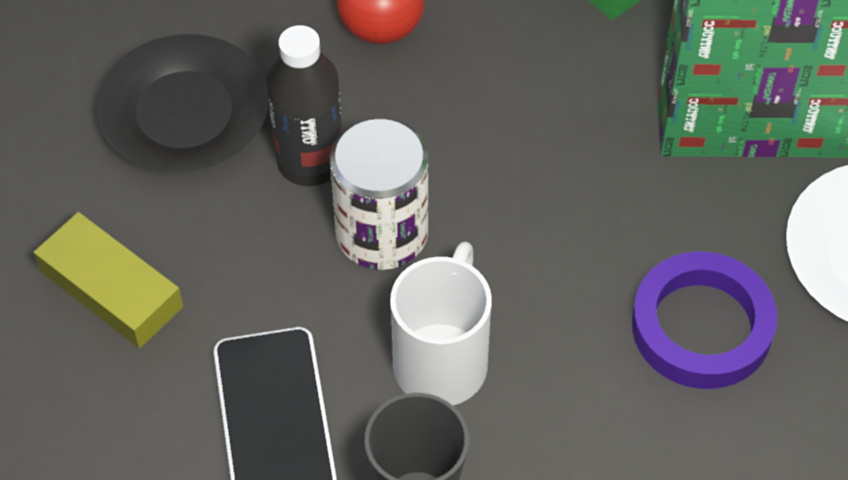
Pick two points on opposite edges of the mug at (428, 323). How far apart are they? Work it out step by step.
Actual size: about 7.0 cm
Edge pixels: (392, 323), (489, 323)
Size in pixels = 489 - 392 = 97 px
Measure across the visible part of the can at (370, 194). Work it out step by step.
Actual size: about 7.2 cm
Edge pixels: (333, 194), (427, 194)
Size in pixels = 427 - 333 = 94 px
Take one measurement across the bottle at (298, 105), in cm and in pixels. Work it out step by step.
Actual size: about 5.4 cm
Edge pixels: (270, 108), (339, 103)
Size in pixels = sqrt((339 - 270)^2 + (108 - 103)^2) = 69 px
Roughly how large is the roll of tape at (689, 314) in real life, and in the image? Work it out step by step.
Actual size: about 10.8 cm
Edge pixels: (636, 297), (771, 342)
Size in pixels = sqrt((771 - 636)^2 + (342 - 297)^2) = 142 px
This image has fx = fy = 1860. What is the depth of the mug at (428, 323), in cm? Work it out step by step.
Distance from the camera = focal length * actual size / size in pixels = 1860 * 7.0 / 97 = 134.2 cm
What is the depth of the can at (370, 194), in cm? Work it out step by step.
Distance from the camera = focal length * actual size / size in pixels = 1860 * 7.2 / 94 = 142.5 cm
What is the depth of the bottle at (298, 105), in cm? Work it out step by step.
Distance from the camera = focal length * actual size / size in pixels = 1860 * 5.4 / 69 = 145.6 cm
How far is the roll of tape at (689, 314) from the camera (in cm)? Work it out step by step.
Distance from the camera = focal length * actual size / size in pixels = 1860 * 10.8 / 142 = 141.5 cm
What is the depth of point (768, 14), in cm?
138.4
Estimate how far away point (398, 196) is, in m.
1.39
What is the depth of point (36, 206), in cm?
151.4
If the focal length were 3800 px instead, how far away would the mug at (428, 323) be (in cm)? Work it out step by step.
Distance from the camera = focal length * actual size / size in pixels = 3800 * 7.0 / 97 = 274.2 cm
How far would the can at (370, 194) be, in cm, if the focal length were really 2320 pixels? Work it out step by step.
Distance from the camera = focal length * actual size / size in pixels = 2320 * 7.2 / 94 = 177.7 cm
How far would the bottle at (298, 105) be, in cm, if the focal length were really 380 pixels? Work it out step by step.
Distance from the camera = focal length * actual size / size in pixels = 380 * 5.4 / 69 = 29.7 cm
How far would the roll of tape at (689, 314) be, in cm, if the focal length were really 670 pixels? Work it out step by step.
Distance from the camera = focal length * actual size / size in pixels = 670 * 10.8 / 142 = 51.0 cm
